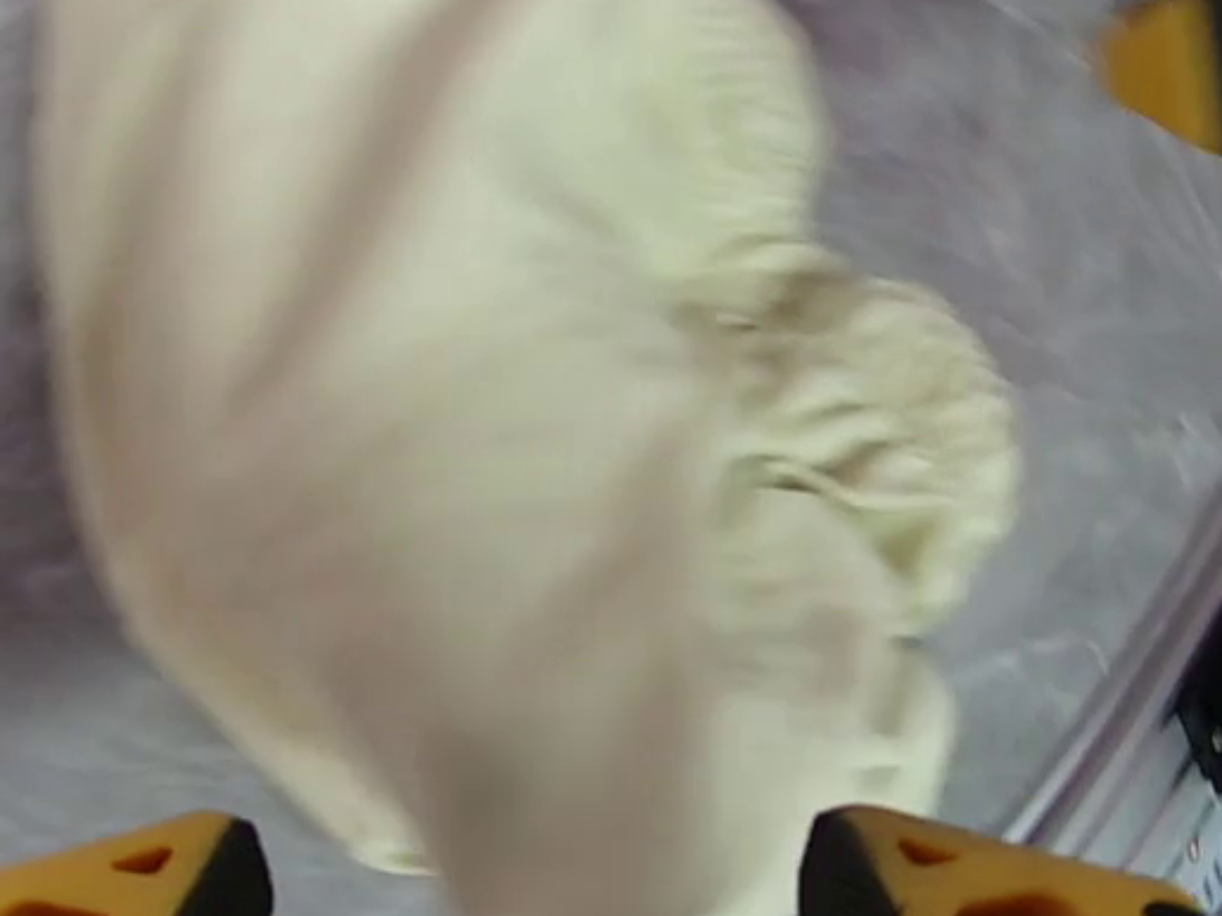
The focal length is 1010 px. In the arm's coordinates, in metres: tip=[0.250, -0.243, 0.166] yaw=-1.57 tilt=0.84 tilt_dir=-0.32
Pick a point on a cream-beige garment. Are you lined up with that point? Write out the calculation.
Cream-beige garment: at (527, 492)
Where the gripper would land if lowered straight down: (447, 800)
Offset right in the image: about 0.010 m
Offset up in the image: about 0.045 m
Image right, in the arm's axes = (cos(yaw), sin(yaw)) = (cos(-1.57), sin(-1.57)) = (0.001, -1.000)
Image up, in the arm's axes = (-sin(yaw), cos(yaw)) = (1.000, 0.001)
Move = offset right * image right + offset up * image up = 0.010 * (0.001, -1.000) + 0.045 * (1.000, 0.001) = (0.045, -0.010) m
Goal = tip + move = (0.250, -0.243) + (0.045, -0.010) = (0.295, -0.253) m
Length of the move = sqrt(0.045^2 + (-0.010)^2) = 0.046 m
Lined up (within 0.02 m)? 0.046 >= 0.02, so no
